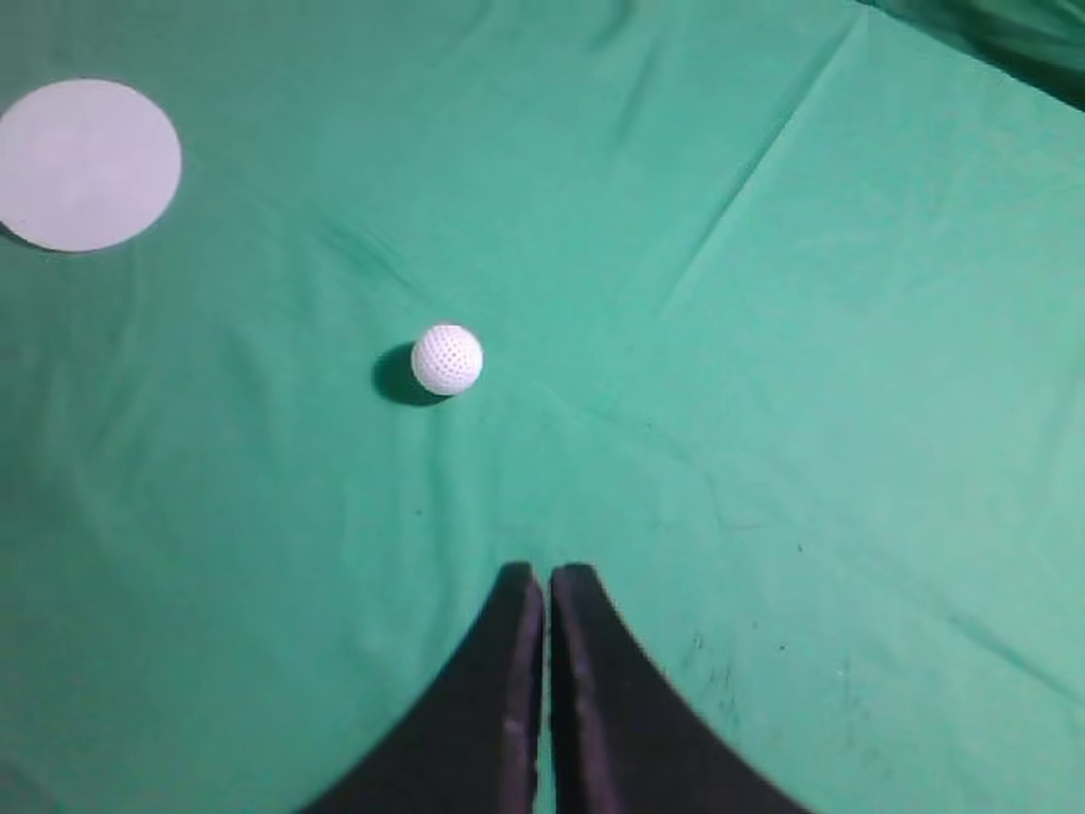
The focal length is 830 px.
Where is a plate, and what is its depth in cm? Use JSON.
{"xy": [85, 163], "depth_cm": 54.1}
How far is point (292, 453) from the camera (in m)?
0.479
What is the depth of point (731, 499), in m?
0.469
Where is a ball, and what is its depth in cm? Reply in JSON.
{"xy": [448, 360], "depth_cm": 45.8}
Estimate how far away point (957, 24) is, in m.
0.596
